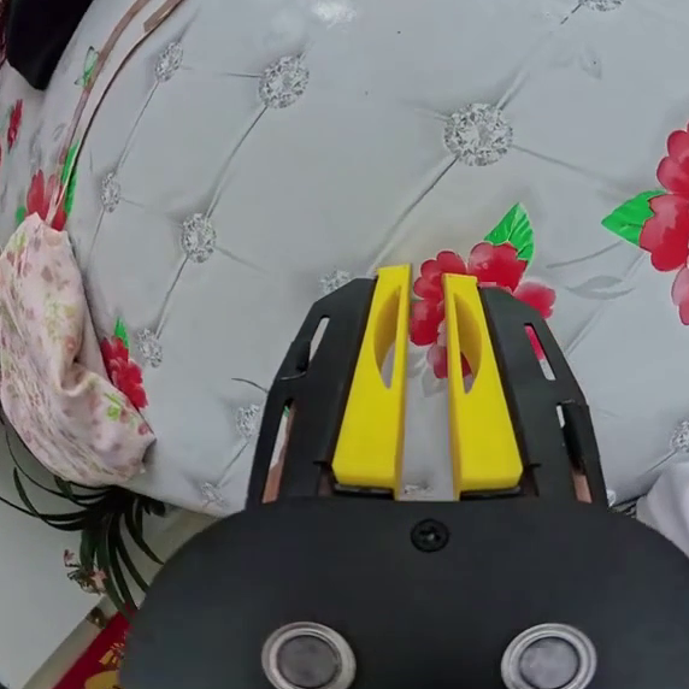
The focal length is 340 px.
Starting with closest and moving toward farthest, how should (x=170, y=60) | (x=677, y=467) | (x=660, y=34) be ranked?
1. (x=660, y=34)
2. (x=677, y=467)
3. (x=170, y=60)

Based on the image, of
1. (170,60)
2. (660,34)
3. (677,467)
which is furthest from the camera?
(170,60)

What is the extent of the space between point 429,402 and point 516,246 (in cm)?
15.0

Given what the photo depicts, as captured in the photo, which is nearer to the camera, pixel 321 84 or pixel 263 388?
pixel 321 84

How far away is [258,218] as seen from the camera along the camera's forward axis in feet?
0.975

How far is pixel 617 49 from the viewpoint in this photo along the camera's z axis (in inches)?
5.22

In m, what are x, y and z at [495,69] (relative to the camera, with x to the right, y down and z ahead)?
(0.102, -0.204, 0.180)

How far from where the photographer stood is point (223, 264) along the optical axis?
328 millimetres

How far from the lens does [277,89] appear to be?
250mm

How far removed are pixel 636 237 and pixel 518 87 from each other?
0.496ft

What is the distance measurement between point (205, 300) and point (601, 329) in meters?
0.374

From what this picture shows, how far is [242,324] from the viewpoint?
34.1 cm

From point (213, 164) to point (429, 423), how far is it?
31.5 centimetres

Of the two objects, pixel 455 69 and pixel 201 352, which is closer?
pixel 455 69

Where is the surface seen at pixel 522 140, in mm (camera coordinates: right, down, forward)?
(124, -148, 193)

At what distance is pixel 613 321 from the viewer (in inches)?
8.32

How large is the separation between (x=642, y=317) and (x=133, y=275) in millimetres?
541

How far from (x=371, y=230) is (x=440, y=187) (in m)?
0.065

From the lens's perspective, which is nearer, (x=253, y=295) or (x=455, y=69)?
(x=455, y=69)

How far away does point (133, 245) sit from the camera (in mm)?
377

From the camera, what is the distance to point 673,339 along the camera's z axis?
0.194 meters

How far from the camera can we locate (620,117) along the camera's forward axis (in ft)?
0.507

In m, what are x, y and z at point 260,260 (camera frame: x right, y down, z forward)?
(-0.079, -0.074, 0.310)
